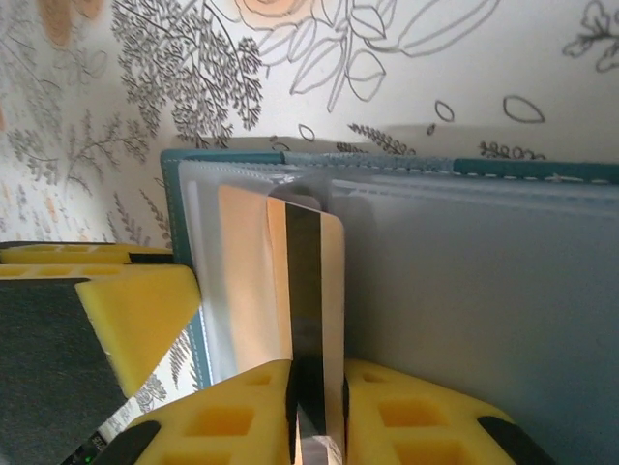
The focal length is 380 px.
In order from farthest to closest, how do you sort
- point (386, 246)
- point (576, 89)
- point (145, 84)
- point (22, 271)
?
point (145, 84), point (22, 271), point (386, 246), point (576, 89)

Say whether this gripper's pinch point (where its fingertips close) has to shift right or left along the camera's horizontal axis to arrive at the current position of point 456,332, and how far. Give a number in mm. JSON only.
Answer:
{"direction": "right", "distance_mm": 26}

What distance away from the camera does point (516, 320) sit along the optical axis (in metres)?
0.06

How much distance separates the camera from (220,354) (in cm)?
13.8

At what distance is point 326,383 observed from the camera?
0.08 metres

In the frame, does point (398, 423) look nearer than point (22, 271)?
Yes

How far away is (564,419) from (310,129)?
7.6 cm

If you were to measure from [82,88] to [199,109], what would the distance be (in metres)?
0.10

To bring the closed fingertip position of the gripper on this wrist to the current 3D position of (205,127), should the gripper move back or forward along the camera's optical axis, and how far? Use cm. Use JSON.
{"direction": "forward", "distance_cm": 2.6}

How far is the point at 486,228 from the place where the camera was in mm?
64

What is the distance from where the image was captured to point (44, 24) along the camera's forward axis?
0.18m

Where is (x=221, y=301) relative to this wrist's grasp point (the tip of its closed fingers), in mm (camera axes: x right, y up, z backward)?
(-32, 13, -32)

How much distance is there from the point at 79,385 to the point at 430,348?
8.8 centimetres

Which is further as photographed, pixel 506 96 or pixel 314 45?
pixel 314 45

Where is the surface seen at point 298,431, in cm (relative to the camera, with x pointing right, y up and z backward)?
(-0.3, -4.7, -8.9)

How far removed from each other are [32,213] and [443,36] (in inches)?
13.64

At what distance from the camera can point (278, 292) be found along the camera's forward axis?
8.8 cm

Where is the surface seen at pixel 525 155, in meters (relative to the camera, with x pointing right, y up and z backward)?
(0.036, 0.013, -0.063)

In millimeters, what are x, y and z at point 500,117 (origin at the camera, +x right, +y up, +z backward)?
(32, 20, -64)

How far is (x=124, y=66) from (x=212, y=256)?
0.279 feet

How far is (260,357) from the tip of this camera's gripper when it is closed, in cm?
2.9

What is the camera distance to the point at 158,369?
0.20 m

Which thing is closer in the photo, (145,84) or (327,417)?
(327,417)

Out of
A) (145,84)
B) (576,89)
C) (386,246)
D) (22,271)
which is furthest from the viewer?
(145,84)

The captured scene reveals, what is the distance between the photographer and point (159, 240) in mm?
163

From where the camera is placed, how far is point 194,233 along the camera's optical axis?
12.7cm

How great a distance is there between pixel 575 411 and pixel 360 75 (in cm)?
7.3
